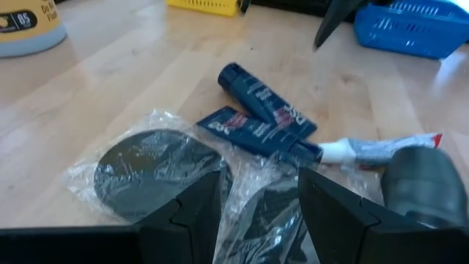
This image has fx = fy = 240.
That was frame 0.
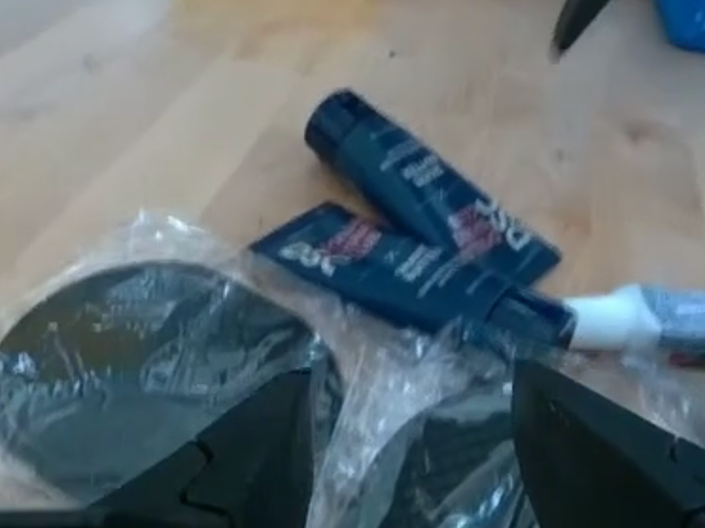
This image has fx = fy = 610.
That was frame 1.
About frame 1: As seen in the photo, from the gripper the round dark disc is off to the left.
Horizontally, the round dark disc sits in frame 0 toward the left.
